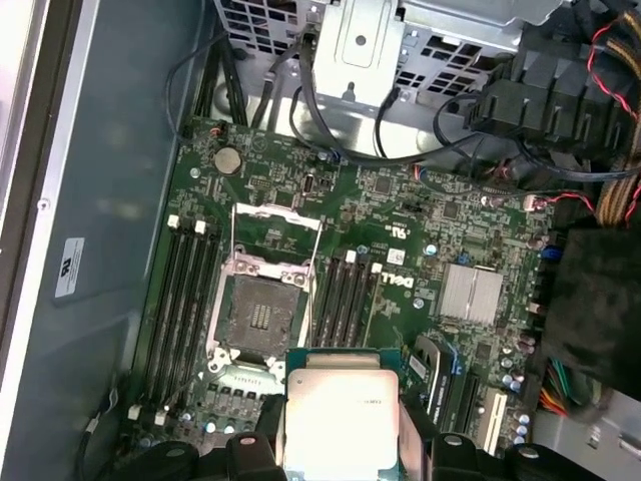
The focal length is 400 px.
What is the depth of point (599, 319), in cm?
24.9
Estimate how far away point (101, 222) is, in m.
0.215
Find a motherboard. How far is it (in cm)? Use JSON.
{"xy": [290, 248], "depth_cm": 31.5}
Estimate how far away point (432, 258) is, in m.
0.319
